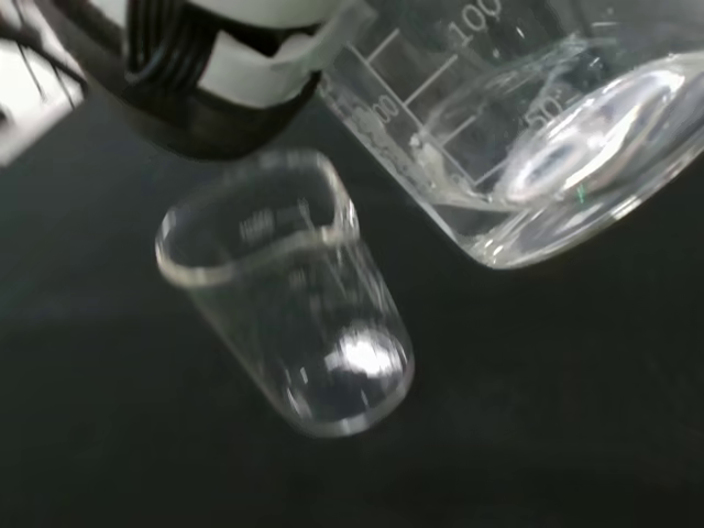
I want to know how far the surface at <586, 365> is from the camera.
roughly 10.1 inches
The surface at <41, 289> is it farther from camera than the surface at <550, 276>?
yes
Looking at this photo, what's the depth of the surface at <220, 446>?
roughly 11.3 inches
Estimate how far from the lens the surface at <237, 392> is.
roughly 12.1 inches
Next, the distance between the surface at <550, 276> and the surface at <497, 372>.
roughly 2.2 inches
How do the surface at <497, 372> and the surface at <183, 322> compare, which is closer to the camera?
the surface at <497, 372>
